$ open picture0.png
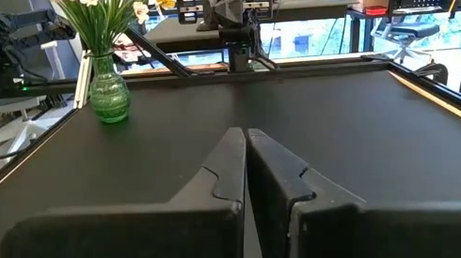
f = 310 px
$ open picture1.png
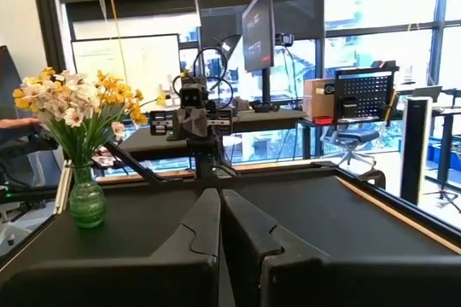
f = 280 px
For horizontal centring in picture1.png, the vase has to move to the right.
